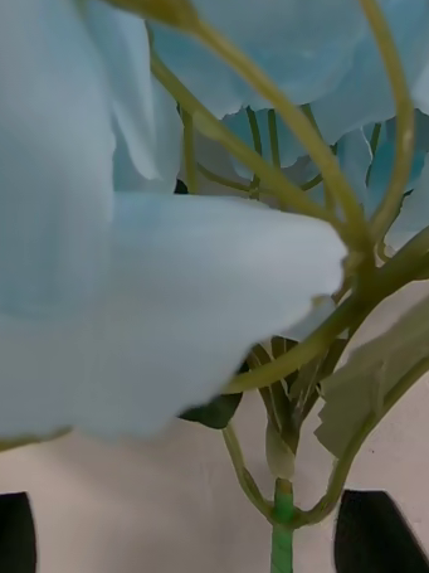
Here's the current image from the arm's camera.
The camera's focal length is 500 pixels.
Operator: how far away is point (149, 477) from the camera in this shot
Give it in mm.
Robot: approx. 131 mm
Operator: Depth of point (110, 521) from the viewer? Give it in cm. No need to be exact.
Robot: approx. 13 cm
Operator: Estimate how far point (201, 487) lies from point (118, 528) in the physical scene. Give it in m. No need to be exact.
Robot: approx. 0.03 m
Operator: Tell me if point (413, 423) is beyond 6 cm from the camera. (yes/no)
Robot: yes
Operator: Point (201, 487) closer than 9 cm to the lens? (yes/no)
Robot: no
